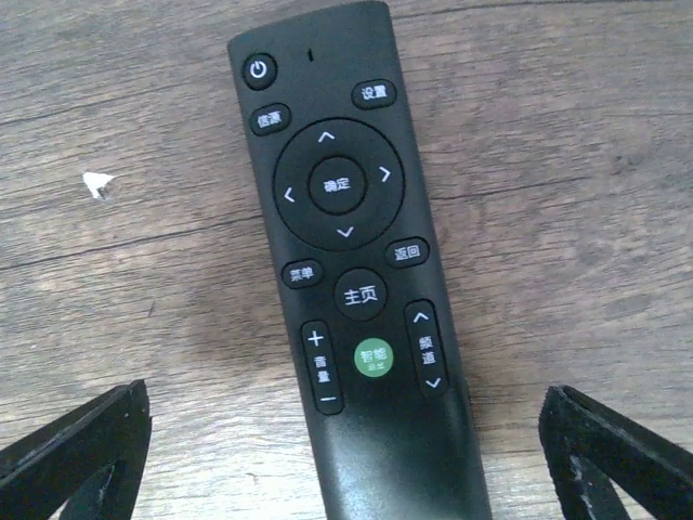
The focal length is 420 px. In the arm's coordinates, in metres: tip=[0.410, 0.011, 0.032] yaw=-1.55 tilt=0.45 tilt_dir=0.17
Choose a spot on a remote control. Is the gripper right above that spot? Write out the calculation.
Remote control: at (344, 249)
Spot straight below the gripper: (352, 409)
Error right in the picture ≈ -0.002 m
Error up in the picture ≈ 0.037 m
Picture right, in the arm's axes = (cos(yaw), sin(yaw)) = (cos(-1.55), sin(-1.55)) = (0.021, -1.000)
Picture up, in the arm's axes = (-sin(yaw), cos(yaw)) = (1.000, 0.021)
Move = error right × picture right + error up × picture up = -0.002 × (0.021, -1.000) + 0.037 × (1.000, 0.021) = (0.037, 0.003) m
Target = tip + move = (0.410, 0.011) + (0.037, 0.003) = (0.447, 0.014) m
Distance to move = √(0.037² + 0.003²) = 0.037 m
Lined up (within 0.02 m)? 0.037 ≥ 0.02, so no
